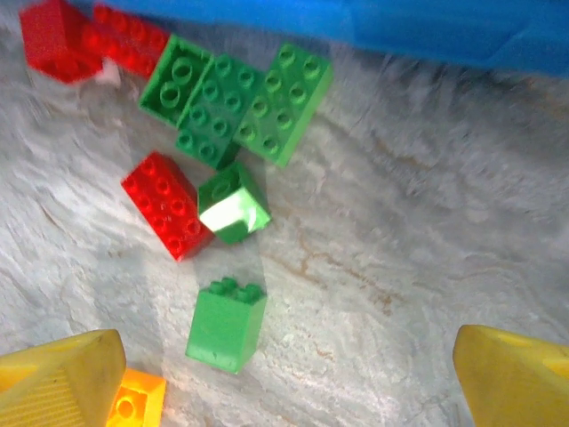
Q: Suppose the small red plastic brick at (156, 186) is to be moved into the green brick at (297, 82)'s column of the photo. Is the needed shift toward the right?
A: Yes.
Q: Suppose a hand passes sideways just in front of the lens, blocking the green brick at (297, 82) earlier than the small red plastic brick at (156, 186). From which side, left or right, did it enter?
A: Right.
